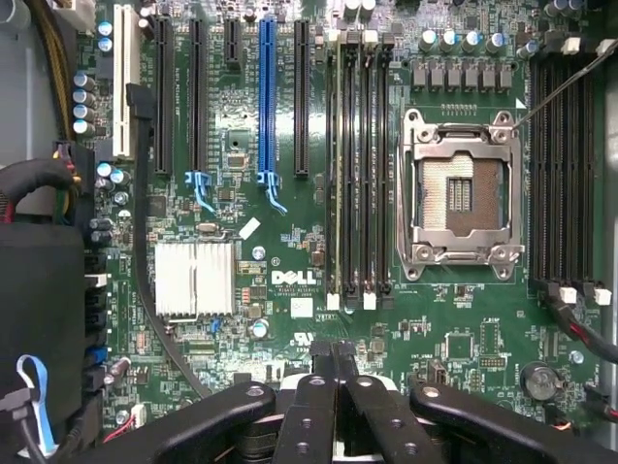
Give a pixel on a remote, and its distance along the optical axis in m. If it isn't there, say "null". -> null
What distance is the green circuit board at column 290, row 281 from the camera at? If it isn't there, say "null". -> About 0.229 meters.
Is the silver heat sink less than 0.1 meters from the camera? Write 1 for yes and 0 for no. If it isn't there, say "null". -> 0
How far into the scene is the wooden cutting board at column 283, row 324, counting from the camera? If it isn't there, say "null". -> null
